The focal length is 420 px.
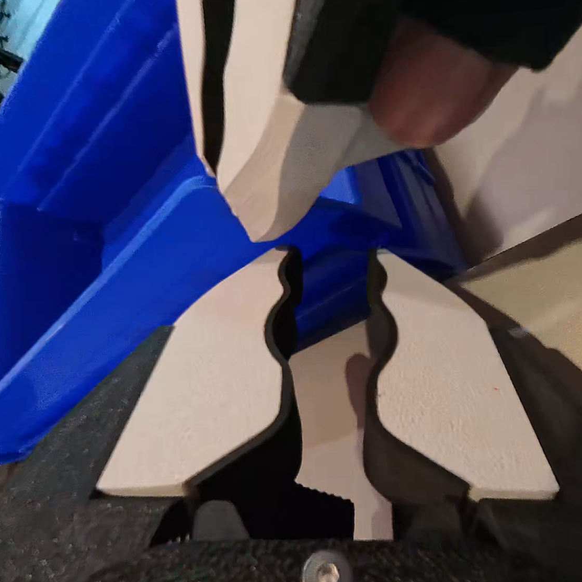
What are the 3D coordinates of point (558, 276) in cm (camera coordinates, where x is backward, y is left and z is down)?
(-13.2, -9.0, -0.5)

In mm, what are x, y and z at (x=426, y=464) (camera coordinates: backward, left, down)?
(-63, -22, 27)

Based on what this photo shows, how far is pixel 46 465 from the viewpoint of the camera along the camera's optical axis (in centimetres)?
6.9

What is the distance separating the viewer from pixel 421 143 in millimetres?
83

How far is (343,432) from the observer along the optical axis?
0.178 m

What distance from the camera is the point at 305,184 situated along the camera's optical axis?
8.4 centimetres

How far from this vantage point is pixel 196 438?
0.071m

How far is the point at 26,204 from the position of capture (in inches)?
14.21

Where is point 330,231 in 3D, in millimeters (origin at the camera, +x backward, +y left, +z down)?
(-132, -14, -19)

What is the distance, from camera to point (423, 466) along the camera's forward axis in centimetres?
6.4

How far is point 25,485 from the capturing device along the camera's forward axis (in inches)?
2.62

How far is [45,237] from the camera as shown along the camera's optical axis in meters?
0.360
